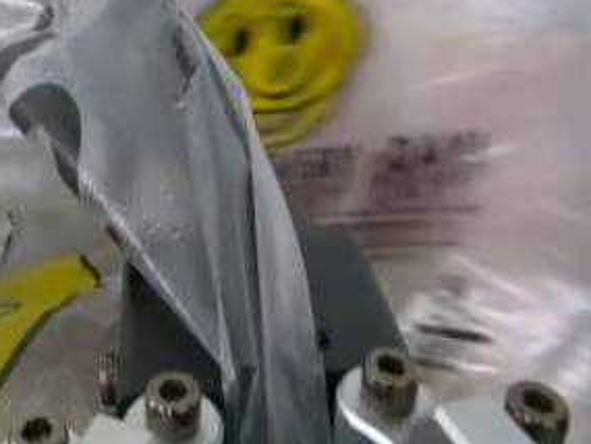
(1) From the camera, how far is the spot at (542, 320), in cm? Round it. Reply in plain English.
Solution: In this image, the depth of the spot at (542, 320) is roughly 36 cm.
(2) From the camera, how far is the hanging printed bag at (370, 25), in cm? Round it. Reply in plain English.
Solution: In this image, the depth of the hanging printed bag at (370, 25) is roughly 37 cm.
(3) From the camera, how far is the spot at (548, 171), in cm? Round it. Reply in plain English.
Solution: In this image, the depth of the spot at (548, 171) is roughly 35 cm.
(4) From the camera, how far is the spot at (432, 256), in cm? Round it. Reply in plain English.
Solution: In this image, the depth of the spot at (432, 256) is roughly 39 cm.
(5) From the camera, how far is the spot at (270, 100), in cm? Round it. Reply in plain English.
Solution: In this image, the depth of the spot at (270, 100) is roughly 41 cm.
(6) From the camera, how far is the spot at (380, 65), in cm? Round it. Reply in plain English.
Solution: In this image, the depth of the spot at (380, 65) is roughly 38 cm.
